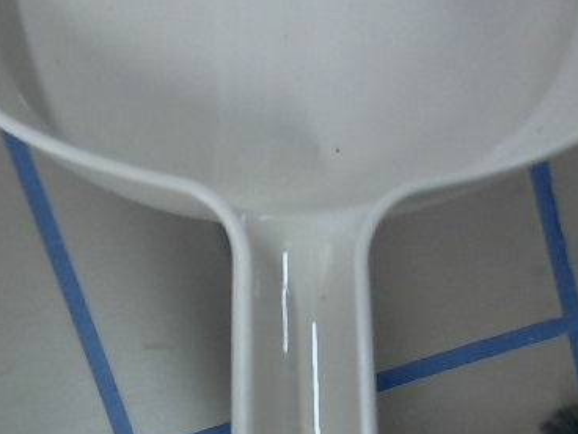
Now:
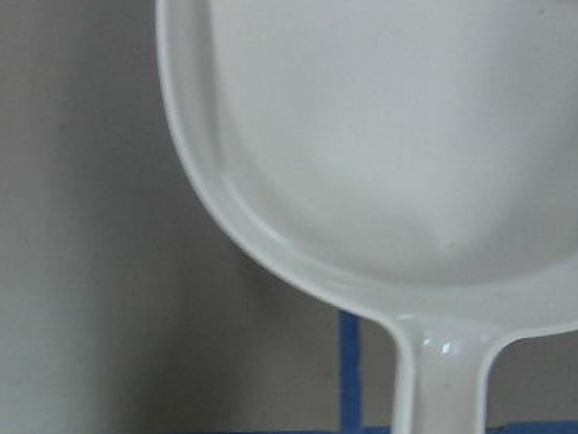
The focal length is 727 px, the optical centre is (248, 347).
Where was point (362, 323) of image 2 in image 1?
[558, 220]
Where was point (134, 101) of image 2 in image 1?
hidden
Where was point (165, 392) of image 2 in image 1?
[408, 326]
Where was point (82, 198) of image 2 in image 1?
hidden
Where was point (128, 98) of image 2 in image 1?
hidden
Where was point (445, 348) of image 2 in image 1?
moved
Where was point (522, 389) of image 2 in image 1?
out of view
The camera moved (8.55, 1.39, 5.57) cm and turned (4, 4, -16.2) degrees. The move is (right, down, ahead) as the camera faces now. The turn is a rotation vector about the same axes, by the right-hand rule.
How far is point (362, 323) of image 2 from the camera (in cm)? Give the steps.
Match in image 1: (558, 220)
Lens distortion: small
With the camera's turn undone = (558, 220) rotated by (-4, -4, 16.2) degrees = (514, 355)
Parallax in x = 514 - 362 = 152 px
Pixels from centre = 514 - 248 = 266 px
Depth = (focal length * move right - pixels from centre * move ahead) / parallax = (727 * 8.55 - 266 * 5.57) / 152 = (6215.85 - 1481.62) / 152 = 4734.23 / 152 = 31.1 cm
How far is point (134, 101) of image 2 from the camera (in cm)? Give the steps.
Match in image 1: hidden, so can't triangulate
Depth: about 29.5 cm
